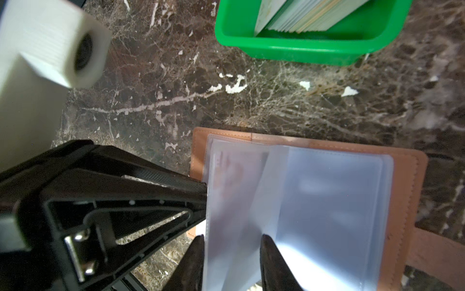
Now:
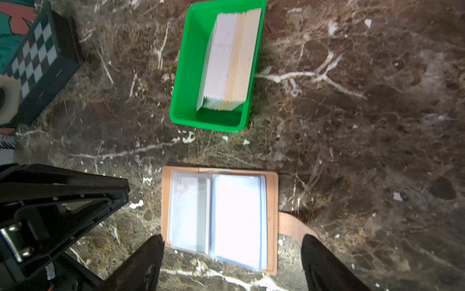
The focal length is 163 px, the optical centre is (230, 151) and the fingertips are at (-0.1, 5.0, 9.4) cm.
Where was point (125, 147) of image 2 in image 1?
[143, 100]
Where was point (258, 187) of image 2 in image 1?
[376, 178]
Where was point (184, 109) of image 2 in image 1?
[237, 31]
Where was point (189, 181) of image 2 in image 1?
[237, 155]
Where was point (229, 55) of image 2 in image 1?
out of view
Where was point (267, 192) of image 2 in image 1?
[392, 188]
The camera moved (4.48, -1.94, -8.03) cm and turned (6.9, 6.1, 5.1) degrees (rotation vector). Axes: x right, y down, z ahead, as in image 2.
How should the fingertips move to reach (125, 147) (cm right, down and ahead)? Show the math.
Match in image 1: (143, 100)
Lens distortion: small, but non-square pixels can throw off triangulation
Depth ≈ 27.8 cm
Right of the camera ≈ -18.1 cm
Down from the camera ≈ -0.6 cm
Offset = (right, down, depth) − fingertips = (-18.1, -0.6, 27.8) − (-0.1, 5.0, 9.4) = (-18.0, -5.6, 18.4) cm
Is that point where the fingertips would close? no
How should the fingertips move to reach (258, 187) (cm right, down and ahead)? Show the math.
Match in image 1: (376, 178)
Lens distortion: small
Corrected for the turn = (376, 178) rotated by (-6.9, -6.1, -5.1) degrees = (352, 184)
Parallax in x = 352 − 258 = 94 px
Pixels from centre = 352 − 230 = 122 px
Depth = (focal length × move right − pixels from centre × move ahead) ÷ parallax = (163 × 4.48 − 122 × (-8.03)) ÷ 94 = (730.24 − (-979.66)) ÷ 94 = 1709.9 ÷ 94 = 18.2 cm
Right of the camera ≈ 3.0 cm
Down from the camera ≈ 3.8 cm
Offset = (right, down, depth) − fingertips = (3.0, 3.8, 18.2) − (-0.1, 5.0, 9.4) = (3.1, -1.2, 8.8) cm
Is that point where the fingertips would close? no
